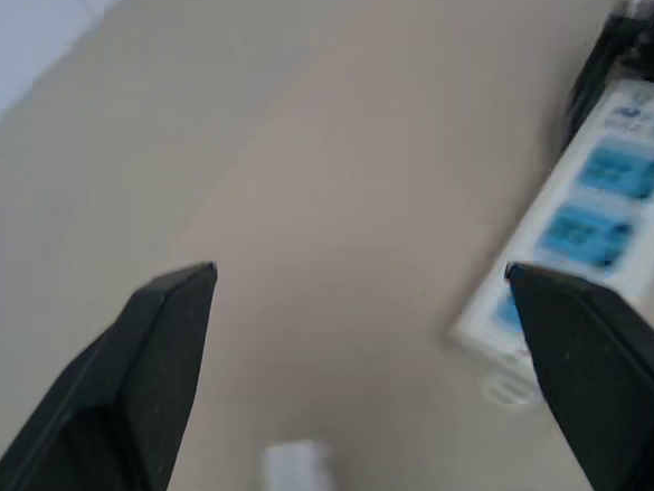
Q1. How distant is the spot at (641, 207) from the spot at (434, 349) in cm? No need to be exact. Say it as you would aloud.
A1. Twelve centimetres

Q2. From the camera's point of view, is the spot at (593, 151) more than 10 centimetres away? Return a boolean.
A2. True

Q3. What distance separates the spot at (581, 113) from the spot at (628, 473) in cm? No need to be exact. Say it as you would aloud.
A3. Twenty-four centimetres

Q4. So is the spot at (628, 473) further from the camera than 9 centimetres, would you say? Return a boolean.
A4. False

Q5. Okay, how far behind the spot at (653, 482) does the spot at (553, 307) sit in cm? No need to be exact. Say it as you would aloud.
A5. Two centimetres

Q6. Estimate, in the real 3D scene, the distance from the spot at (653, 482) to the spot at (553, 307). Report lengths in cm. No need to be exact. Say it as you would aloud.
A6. Three centimetres

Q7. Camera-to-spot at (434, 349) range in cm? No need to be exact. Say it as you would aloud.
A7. Twenty-three centimetres

